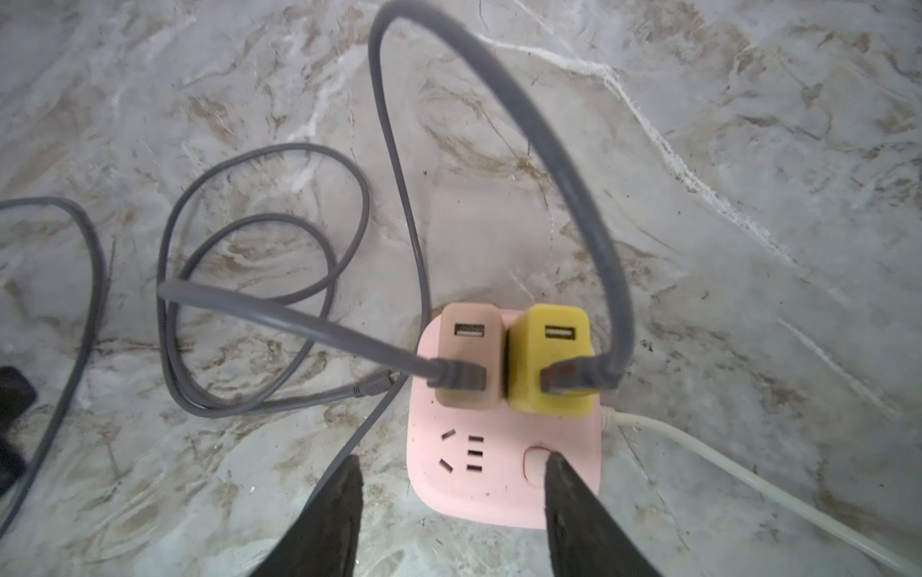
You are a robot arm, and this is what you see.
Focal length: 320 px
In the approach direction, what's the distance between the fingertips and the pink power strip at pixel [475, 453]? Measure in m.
0.048 m
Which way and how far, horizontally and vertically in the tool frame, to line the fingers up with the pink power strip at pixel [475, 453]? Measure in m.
0.010 m right / 0.055 m down
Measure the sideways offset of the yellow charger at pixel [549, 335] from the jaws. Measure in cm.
3.7 cm right
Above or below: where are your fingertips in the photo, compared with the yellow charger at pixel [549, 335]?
below
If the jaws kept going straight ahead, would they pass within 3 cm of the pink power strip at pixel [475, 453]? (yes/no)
no
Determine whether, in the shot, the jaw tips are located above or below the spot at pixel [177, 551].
above
